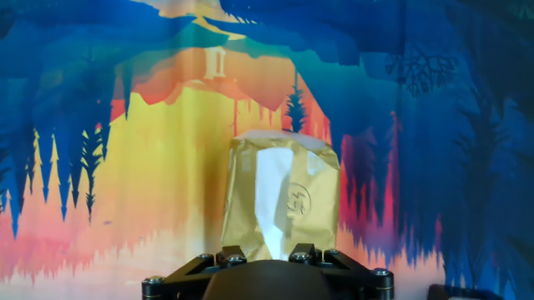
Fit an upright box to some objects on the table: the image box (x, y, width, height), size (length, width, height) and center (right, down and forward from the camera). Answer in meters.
gold paper bag: [221, 130, 119, 131]; [0.111, 0.097, 0.055]; [0.012, 0.040, 0.338] m

